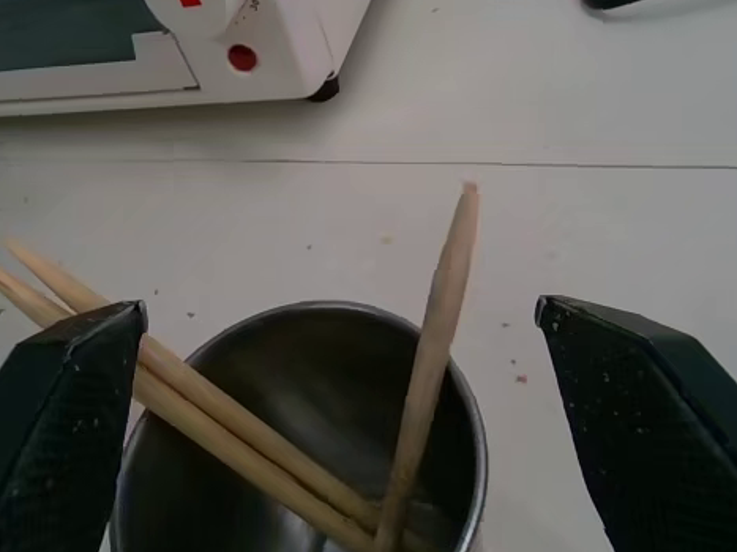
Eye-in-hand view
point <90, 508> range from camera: 2.9 in.
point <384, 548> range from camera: 5.2 in.
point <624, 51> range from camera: 10.7 in.
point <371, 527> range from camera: 5.2 in.
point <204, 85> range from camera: 11.1 in.
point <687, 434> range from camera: 2.7 in.
